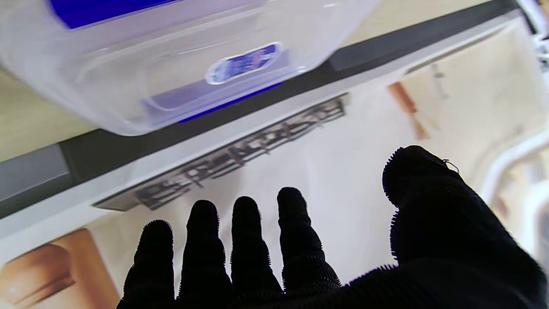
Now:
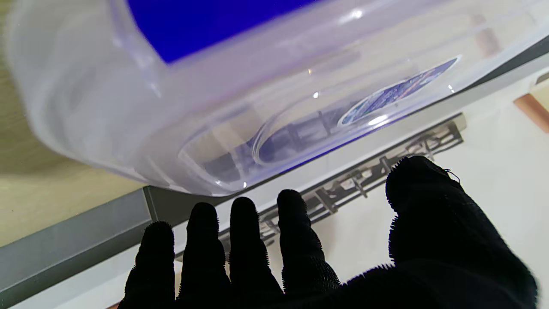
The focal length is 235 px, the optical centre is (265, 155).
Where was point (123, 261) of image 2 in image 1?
[38, 211]
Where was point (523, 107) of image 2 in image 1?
[393, 91]
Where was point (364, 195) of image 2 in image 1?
[267, 152]
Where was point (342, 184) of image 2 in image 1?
[250, 144]
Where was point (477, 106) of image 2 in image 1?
[360, 88]
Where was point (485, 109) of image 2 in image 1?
[366, 91]
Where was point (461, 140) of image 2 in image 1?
[344, 113]
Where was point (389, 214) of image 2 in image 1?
[285, 168]
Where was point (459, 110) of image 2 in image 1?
[346, 89]
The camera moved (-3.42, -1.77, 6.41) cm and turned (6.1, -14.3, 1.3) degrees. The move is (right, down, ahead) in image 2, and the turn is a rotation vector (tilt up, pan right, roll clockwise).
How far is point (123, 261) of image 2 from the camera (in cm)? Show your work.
Same point in image 1: (38, 211)
Lens distortion: small
Without the rotation = (38, 211) rotated by (-6.1, 14.3, -1.3) degrees = (128, 230)
Parallax in y = 230 - 261 = -31 px
Pixels from centre = 230 - 155 = 75 px
Depth = (focal length · move down - pixels from centre · move ahead) / parallax = (235 · (-1.77) - 75 · 6.41) / (-31) = (-415.95 - 480.75) / (-31) = -896.7 / (-31) = 28.9 cm
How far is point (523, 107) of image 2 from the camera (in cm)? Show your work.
Same point in image 1: (393, 91)
Lens distortion: too large to triangulate
Estimated depth ≈ 41.1 cm
